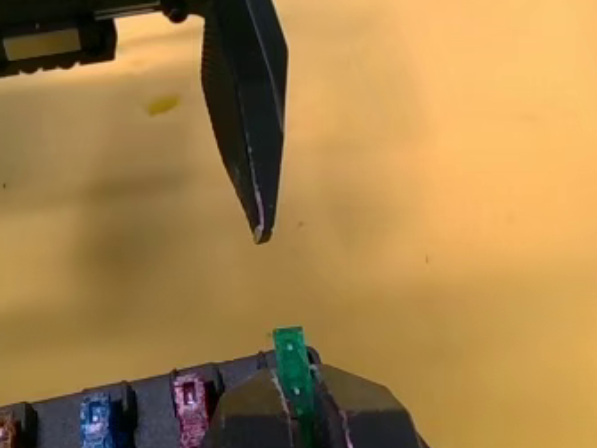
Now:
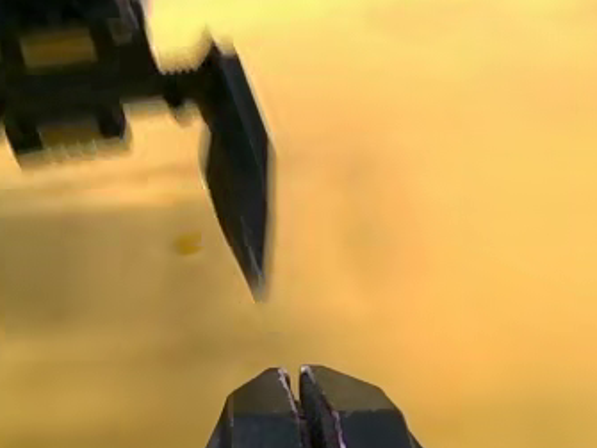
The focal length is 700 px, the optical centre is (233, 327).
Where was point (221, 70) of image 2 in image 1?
moved
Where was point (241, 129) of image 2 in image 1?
moved
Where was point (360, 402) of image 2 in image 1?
on the gripper
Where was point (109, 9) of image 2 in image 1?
out of view
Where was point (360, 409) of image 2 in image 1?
on the gripper
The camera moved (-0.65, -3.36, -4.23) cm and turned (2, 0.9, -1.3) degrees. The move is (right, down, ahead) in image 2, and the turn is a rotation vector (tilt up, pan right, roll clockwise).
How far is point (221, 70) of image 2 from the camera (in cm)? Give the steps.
Same point in image 1: it moved, so can't triangulate
Depth: about 19.8 cm
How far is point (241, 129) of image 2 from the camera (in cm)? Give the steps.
Same point in image 1: it moved, so can't triangulate
Depth: about 19.1 cm
